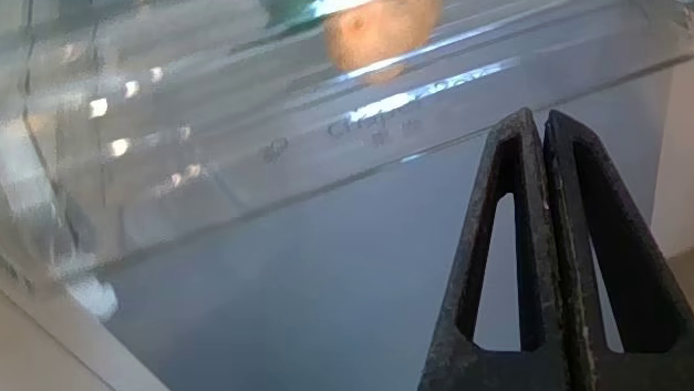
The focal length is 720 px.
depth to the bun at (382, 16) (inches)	15.1
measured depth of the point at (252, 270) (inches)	29.2
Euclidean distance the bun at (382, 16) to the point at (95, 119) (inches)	6.0
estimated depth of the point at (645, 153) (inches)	31.5
